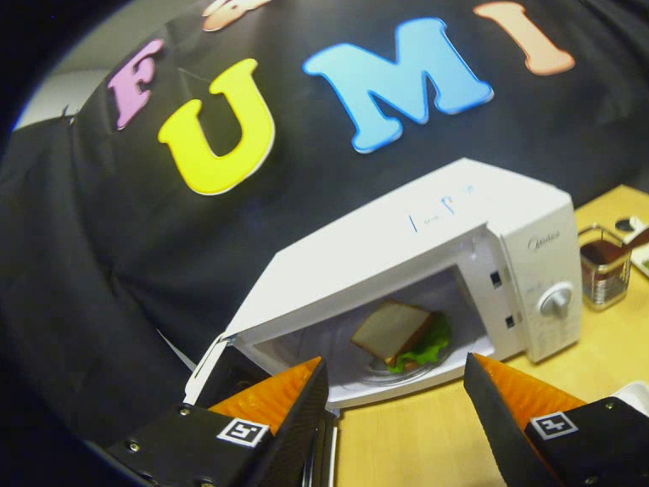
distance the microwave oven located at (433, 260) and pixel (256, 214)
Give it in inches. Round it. ~18 in
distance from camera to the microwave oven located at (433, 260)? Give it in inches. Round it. ~8 in
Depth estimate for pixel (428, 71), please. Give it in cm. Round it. ~42 cm
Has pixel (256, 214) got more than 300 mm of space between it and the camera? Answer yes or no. yes
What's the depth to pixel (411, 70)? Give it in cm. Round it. ~43 cm
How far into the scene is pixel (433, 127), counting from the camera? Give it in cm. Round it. ~46 cm
